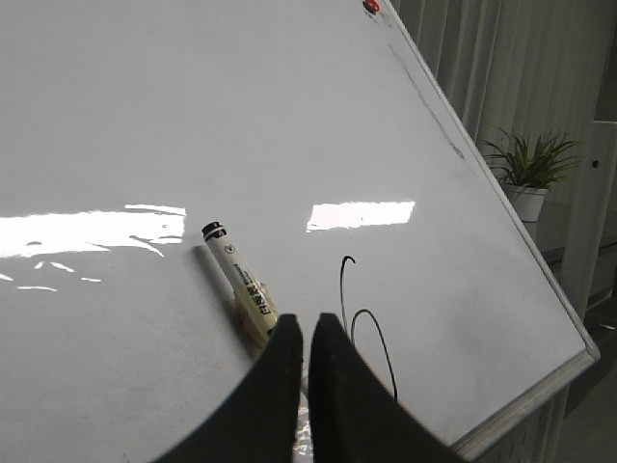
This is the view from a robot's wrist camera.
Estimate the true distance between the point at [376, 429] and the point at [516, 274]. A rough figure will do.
Roughly 601 mm.
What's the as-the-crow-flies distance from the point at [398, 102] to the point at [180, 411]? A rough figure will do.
Roughly 496 mm.
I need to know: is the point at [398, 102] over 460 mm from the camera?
Yes.
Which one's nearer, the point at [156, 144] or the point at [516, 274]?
The point at [156, 144].
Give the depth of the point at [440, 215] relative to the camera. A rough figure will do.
Roughly 563 mm.
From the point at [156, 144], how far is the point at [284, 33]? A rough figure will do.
Roughly 262 mm.
